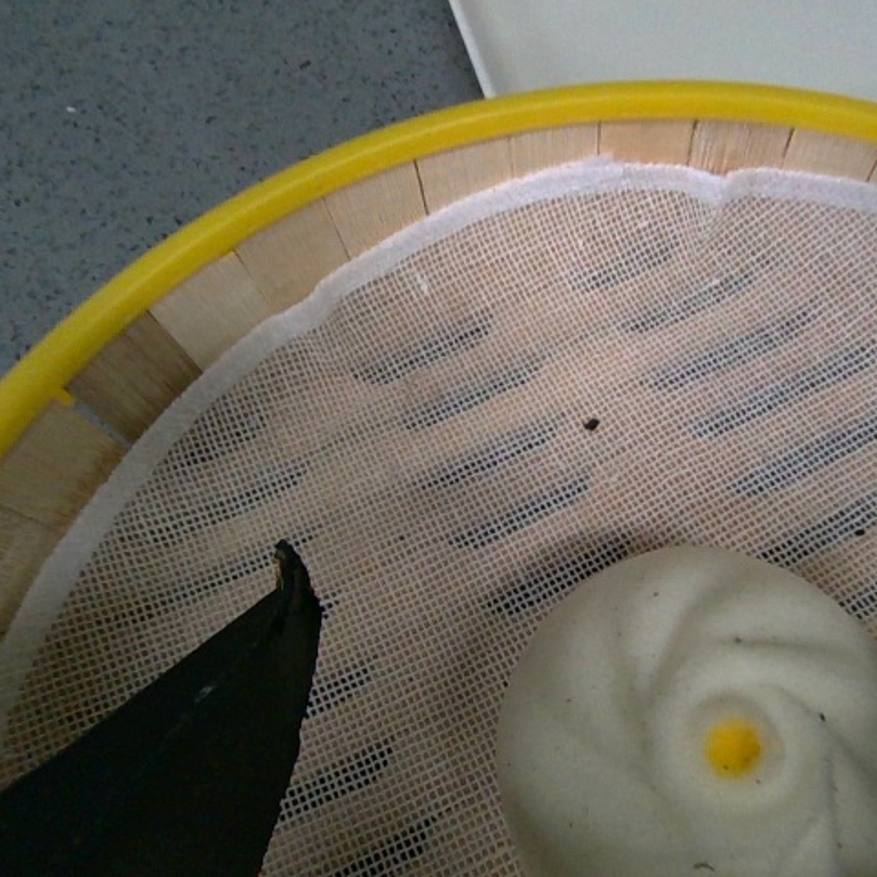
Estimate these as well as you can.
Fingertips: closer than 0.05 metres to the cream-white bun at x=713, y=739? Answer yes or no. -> Yes.
